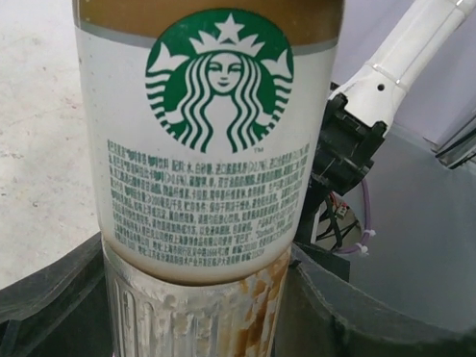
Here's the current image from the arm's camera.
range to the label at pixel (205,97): 68 mm
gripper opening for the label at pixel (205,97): 45 mm
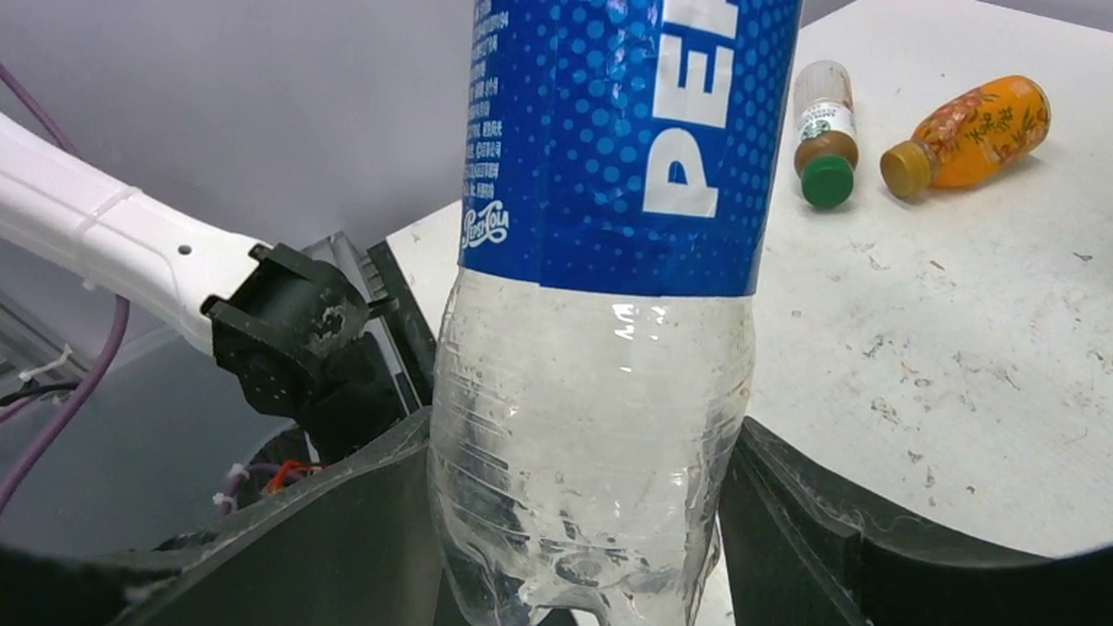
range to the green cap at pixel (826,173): 500 mm
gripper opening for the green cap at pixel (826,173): 39 mm
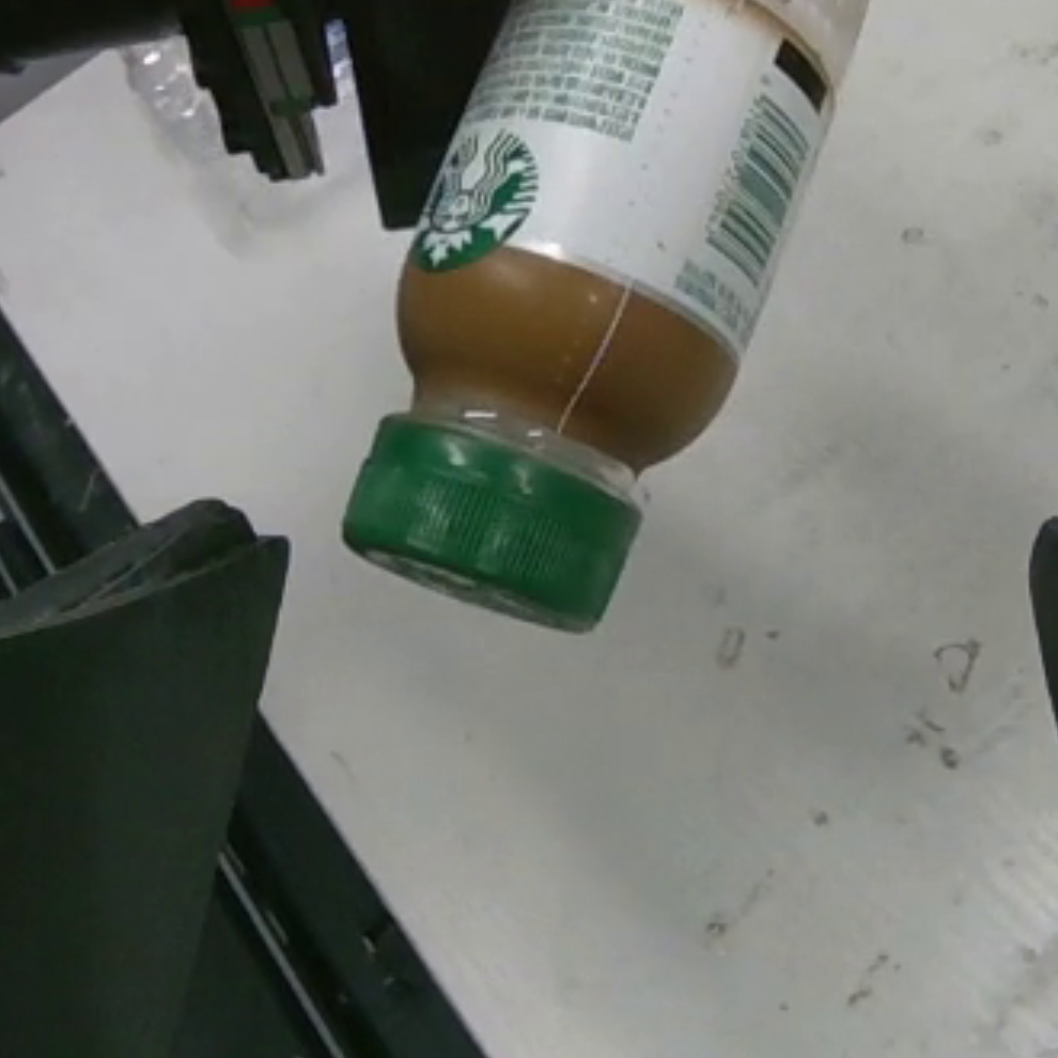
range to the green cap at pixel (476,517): 183 mm
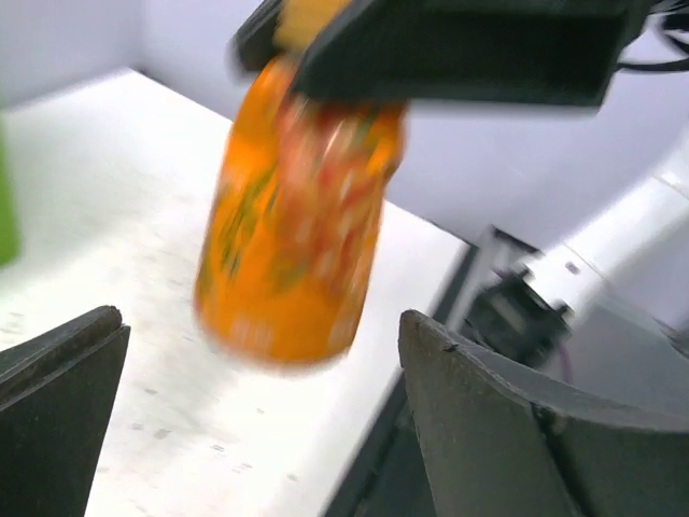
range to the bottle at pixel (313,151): 116 mm
